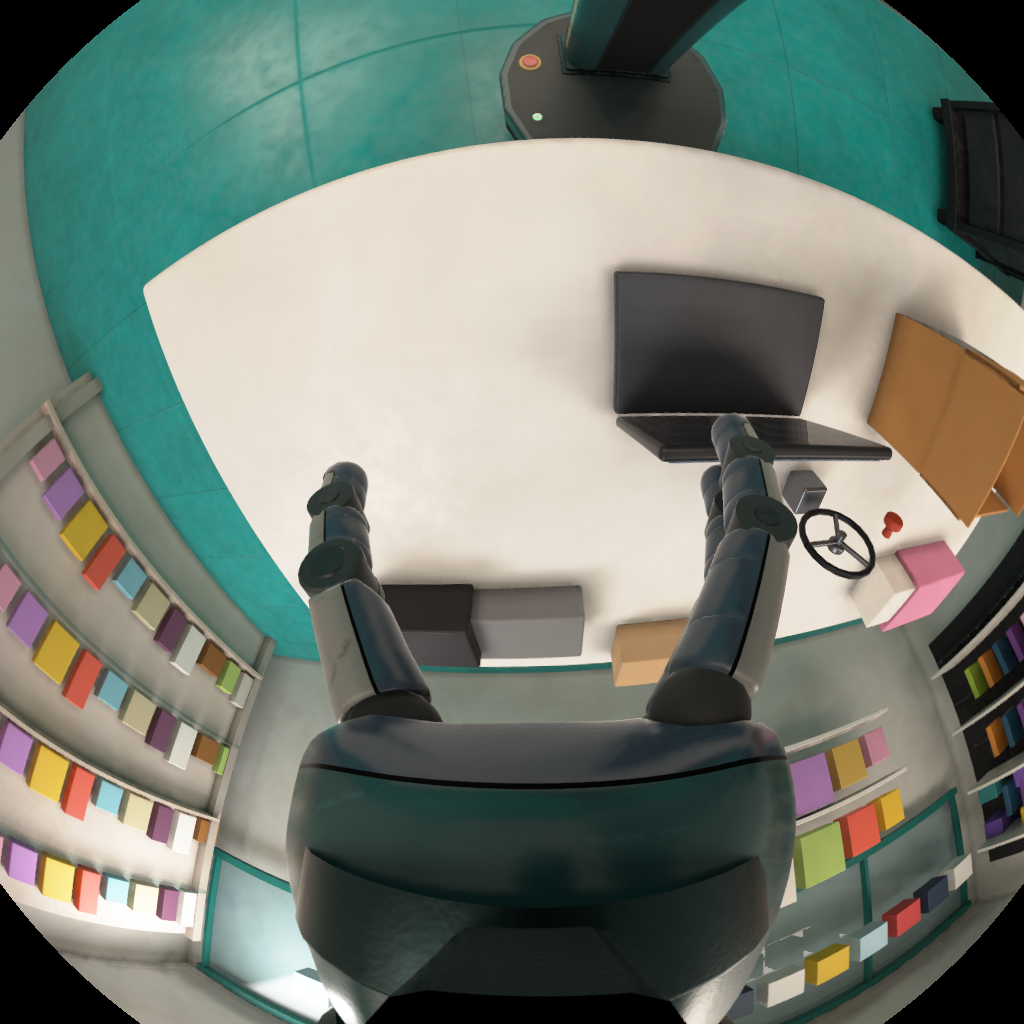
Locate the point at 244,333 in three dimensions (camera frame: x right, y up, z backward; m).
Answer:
(-0.331, 0.221, -0.355)

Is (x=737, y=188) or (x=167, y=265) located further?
(x=167, y=265)

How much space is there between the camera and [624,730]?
0.042 metres

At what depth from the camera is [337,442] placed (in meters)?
0.463

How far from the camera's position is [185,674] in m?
1.661

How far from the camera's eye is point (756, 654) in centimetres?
4.6

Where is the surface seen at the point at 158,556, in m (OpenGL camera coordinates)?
(-2.155, -0.271, -1.605)

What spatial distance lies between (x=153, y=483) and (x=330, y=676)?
2532 mm

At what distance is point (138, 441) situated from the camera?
1.330 metres

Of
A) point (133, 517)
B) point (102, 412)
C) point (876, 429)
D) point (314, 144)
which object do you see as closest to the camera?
point (876, 429)

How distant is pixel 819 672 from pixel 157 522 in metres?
4.752

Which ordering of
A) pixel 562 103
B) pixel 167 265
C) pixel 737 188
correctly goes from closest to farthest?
pixel 737 188
pixel 562 103
pixel 167 265

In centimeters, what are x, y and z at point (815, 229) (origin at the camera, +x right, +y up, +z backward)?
(33.7, 31.4, -24.2)

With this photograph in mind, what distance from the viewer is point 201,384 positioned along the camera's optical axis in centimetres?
39.5

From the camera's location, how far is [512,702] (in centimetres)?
241.6

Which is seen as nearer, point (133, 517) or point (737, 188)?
point (737, 188)

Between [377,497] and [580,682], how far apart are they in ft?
7.875

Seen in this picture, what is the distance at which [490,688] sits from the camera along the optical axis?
8.243ft

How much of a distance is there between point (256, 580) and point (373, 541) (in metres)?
2.054

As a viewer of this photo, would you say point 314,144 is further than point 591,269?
Yes

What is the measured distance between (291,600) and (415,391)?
7.481 feet

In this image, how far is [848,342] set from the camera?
321mm

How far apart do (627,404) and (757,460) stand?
34.2 cm
